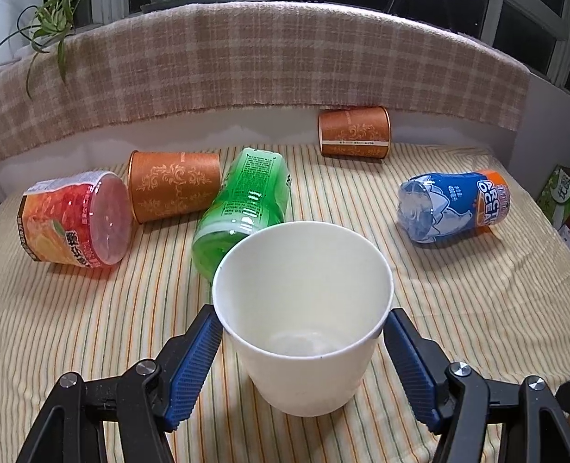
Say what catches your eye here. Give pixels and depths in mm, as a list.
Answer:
- yellow striped cloth [462,307]: 209 mm
- red fruit jar [78,219]: 174 mm
- green plastic bottle [244,209]: 193 mm
- orange patterned paper cup [175,184]: 235 mm
- plain white paper cup [302,316]: 160 mm

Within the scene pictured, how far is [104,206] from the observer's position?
200 mm

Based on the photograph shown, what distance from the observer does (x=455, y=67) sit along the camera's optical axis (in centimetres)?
30.6

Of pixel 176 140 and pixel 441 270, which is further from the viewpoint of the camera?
pixel 176 140

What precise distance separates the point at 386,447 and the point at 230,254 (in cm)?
15.5

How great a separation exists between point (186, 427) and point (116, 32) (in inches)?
14.98

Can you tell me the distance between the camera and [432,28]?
0.897ft

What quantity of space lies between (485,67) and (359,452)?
50.2cm

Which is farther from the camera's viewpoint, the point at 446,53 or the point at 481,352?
the point at 446,53

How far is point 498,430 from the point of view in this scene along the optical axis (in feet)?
0.417

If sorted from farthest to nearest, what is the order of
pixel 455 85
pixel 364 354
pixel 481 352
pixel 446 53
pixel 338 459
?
1. pixel 455 85
2. pixel 446 53
3. pixel 481 352
4. pixel 338 459
5. pixel 364 354

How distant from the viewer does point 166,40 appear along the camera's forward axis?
0.806 feet

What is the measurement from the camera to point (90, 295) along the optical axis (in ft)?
0.672

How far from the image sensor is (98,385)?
6.5 centimetres

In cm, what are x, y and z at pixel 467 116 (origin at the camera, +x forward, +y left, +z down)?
(36.8, -29.5, -19.1)

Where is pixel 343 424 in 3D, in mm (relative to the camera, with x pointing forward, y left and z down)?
(148, -36, 123)

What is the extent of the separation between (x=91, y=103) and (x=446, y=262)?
1.466 feet

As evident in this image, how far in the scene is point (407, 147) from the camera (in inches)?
15.31
